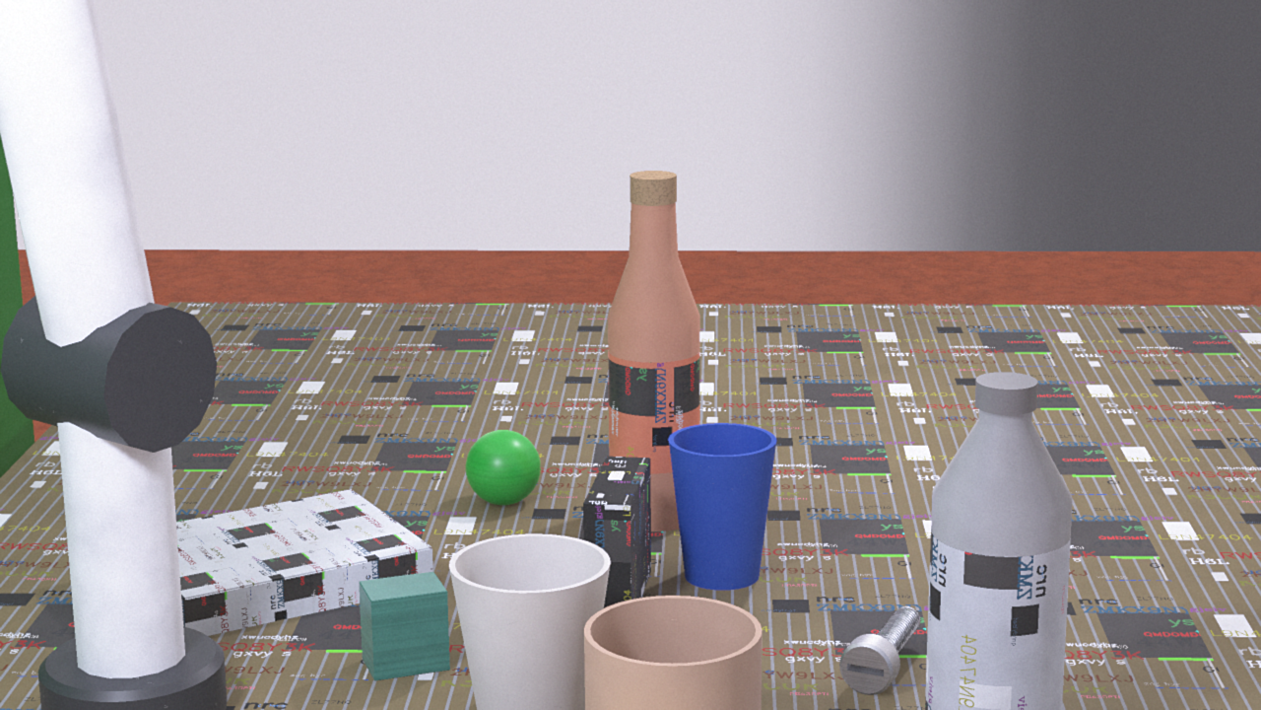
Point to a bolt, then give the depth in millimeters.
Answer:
(878, 654), 1173 millimeters

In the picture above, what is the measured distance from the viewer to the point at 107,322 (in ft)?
3.52

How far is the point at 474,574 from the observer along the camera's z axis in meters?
1.17

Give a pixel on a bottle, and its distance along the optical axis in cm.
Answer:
[999, 562], 106.0 cm

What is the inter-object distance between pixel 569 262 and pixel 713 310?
3.65m

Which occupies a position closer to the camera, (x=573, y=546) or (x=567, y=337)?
(x=573, y=546)

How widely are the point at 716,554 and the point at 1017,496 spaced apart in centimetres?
30.2

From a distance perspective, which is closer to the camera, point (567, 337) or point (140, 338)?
point (140, 338)

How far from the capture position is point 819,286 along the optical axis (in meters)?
5.36

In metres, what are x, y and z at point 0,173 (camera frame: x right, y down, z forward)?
(-0.569, -0.164, 1.971)

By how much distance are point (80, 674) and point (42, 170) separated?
0.27 m

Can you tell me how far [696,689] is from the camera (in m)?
1.03

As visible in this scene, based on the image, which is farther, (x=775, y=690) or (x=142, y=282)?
(x=775, y=690)

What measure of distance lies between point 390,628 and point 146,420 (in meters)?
0.20

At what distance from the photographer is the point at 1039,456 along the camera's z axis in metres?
1.07

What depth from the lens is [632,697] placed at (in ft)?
3.38

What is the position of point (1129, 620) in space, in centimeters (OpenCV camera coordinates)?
(29.3, 15.6, 128.0)

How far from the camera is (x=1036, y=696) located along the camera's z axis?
1.08 m

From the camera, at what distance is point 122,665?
112.6 cm
